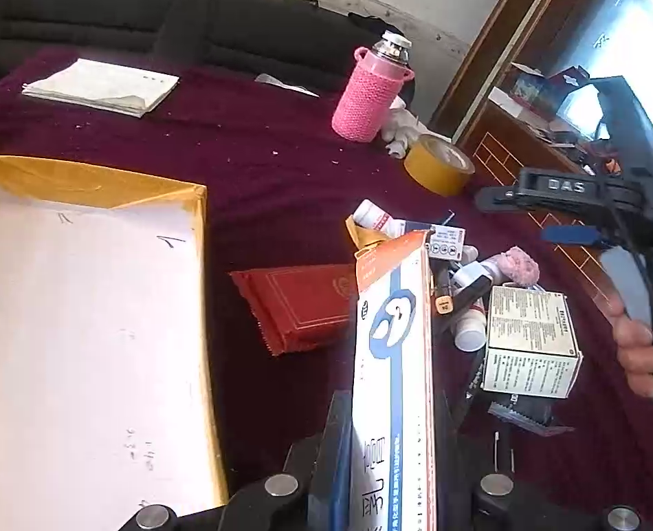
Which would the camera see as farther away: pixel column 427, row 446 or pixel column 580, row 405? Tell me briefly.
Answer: Pixel column 580, row 405, it's more distant.
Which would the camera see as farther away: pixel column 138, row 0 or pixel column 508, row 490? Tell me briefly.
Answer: Pixel column 138, row 0, it's more distant.
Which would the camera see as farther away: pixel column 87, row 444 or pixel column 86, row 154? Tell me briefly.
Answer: Pixel column 86, row 154, it's more distant.
